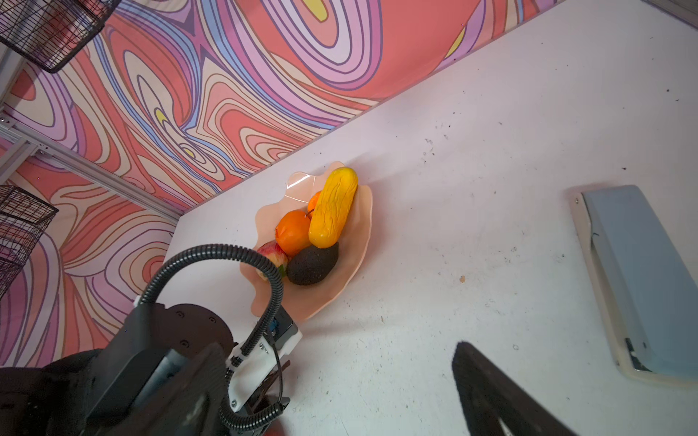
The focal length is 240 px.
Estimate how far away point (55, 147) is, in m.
0.645
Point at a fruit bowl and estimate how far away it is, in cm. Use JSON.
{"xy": [309, 294], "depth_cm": 37.2}
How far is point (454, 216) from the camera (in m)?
0.332
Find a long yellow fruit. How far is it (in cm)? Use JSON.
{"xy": [335, 200], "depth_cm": 35.6}
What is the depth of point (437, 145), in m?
0.399
